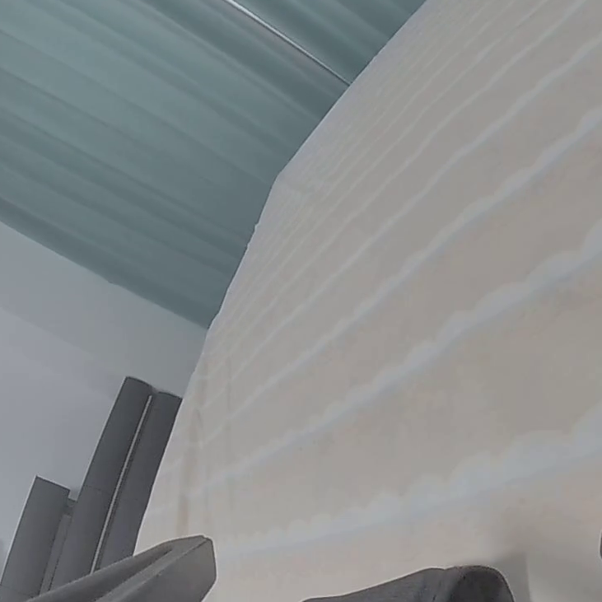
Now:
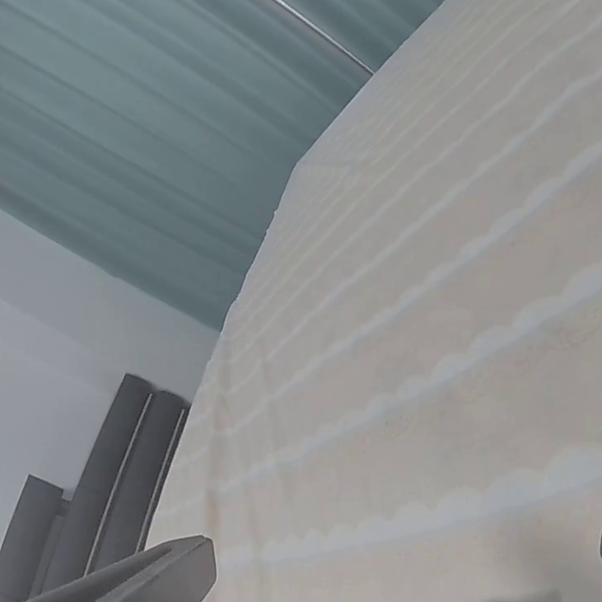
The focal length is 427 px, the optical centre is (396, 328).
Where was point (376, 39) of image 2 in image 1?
[353, 51]
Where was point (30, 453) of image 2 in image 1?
[36, 455]
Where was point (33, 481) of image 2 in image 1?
[40, 482]
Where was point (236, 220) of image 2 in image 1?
[227, 227]
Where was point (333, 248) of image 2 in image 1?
[285, 282]
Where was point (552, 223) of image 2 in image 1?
[410, 296]
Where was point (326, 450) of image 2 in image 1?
[256, 471]
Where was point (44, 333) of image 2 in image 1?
[47, 341]
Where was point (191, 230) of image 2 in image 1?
[184, 238]
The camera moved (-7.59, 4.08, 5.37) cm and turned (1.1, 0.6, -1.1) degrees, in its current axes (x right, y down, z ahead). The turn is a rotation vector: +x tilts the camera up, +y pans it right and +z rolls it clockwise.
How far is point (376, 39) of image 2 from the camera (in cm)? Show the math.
In image 1: (353, 51)
Lens distortion: too large to triangulate
Depth ≈ 122.7 cm
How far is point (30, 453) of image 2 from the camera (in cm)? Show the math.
In image 1: (36, 455)
Lens distortion: too large to triangulate
Depth ≈ 155.4 cm
